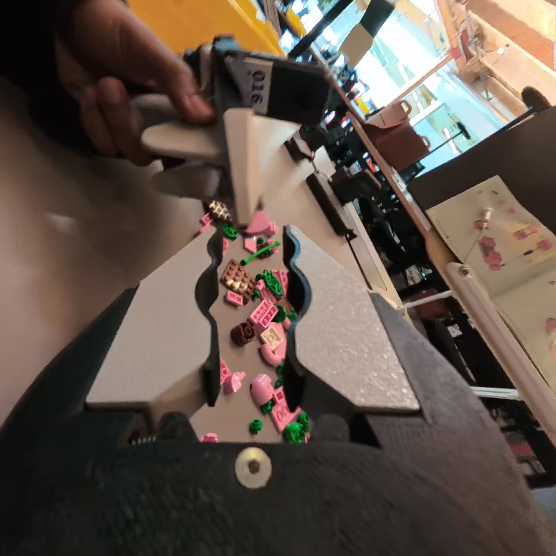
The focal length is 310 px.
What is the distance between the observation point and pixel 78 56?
173 mm

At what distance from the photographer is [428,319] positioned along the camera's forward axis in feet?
7.001

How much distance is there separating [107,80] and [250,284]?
0.180 meters

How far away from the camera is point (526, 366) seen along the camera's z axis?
0.379 m

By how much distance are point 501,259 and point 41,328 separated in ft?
1.534

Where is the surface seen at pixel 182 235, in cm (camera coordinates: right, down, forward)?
(-8.0, -3.7, 24.4)

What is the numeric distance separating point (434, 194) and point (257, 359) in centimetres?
34.1

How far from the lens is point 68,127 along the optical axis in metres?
0.192

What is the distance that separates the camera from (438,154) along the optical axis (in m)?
5.011

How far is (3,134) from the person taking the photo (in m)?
0.161

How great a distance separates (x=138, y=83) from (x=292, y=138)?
46.9 centimetres

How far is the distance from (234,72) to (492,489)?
0.188 metres

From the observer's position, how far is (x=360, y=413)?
0.218 ft

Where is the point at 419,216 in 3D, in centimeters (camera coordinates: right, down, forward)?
(82.9, -38.3, 189.7)

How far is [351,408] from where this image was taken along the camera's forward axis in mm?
67

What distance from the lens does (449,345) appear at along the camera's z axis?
79.28 inches

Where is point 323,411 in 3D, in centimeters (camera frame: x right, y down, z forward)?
(1.0, 3.0, 7.4)

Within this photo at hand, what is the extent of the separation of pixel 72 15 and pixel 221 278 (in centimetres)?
19.3
